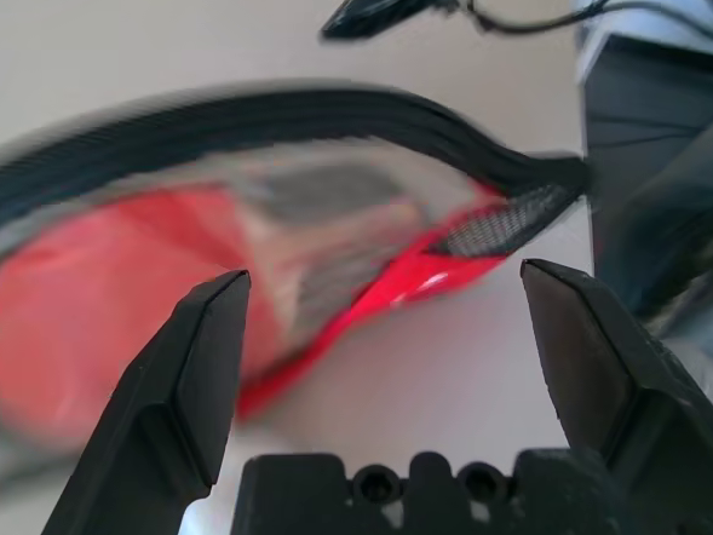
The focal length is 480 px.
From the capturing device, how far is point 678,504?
7.1cm

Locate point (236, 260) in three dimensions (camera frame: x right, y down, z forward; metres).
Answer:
(-0.072, -0.004, 0.287)

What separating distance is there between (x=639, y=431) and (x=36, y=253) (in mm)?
309

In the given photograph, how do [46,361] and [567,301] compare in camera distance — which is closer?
[567,301]

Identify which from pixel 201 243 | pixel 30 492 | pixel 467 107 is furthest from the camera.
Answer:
pixel 467 107

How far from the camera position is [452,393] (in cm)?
26.2

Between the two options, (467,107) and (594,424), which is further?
(467,107)

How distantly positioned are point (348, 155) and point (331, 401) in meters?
0.185

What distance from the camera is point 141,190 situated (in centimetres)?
31.0

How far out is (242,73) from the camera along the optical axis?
41.1 centimetres

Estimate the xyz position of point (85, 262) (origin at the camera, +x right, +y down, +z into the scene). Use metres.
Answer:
(-0.160, -0.003, 0.280)

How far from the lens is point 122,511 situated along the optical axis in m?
0.067

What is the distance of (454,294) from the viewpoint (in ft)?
0.987

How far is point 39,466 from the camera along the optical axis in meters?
0.216

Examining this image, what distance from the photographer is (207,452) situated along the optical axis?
0.286ft

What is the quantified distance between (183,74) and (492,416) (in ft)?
1.167

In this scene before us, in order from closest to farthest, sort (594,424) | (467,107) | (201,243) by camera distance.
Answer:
(594,424) < (201,243) < (467,107)

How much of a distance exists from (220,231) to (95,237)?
76 mm

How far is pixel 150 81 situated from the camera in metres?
0.388

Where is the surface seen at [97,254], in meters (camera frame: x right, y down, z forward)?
(-0.154, -0.008, 0.283)

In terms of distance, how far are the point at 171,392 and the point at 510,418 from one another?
0.221 metres
